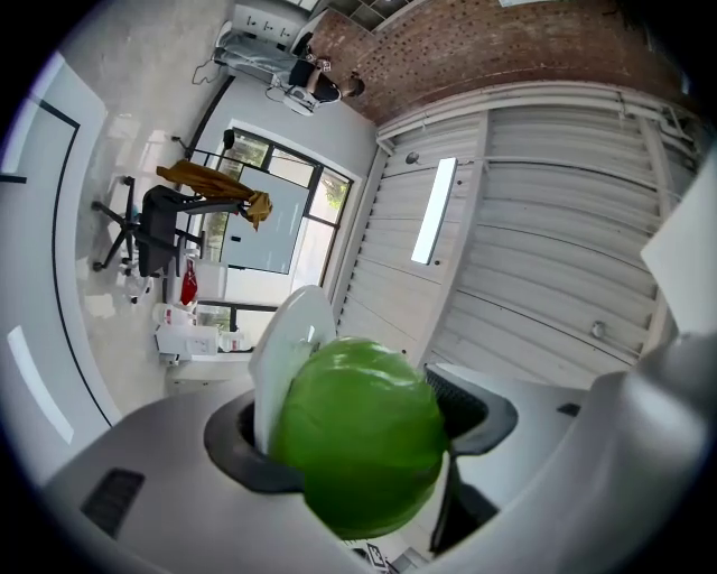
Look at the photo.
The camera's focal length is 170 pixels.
In terms of distance from the camera, by what margin does the surface at (262, 185) exceed the surface at (491, 368)?
0.41 m

By how much does the camera's distance to the surface at (381, 246) exceed its distance to the surface at (420, 303)?
0.64 m

From the camera, how far is the surface at (467, 298)?
1.53 m

Compute the depth of the surface at (368, 168) in camera coordinates.
2.71 m

